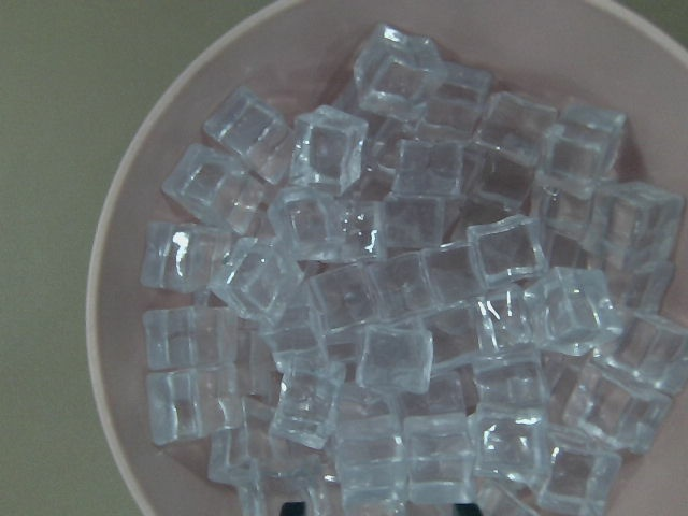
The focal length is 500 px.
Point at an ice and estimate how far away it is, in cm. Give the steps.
Location: (328, 134)
Opposite edges: (321, 189), (333, 107)
Span in pixels = √((333 - 321)² + (189 - 107)²) = 83 px
Real span ≈ 2.9 cm
Depth = focal length × real span / span in pixels = 500 × 2.9 / 83 = 17.5 cm
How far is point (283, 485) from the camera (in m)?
0.17
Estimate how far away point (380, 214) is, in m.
0.19
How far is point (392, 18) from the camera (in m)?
0.16
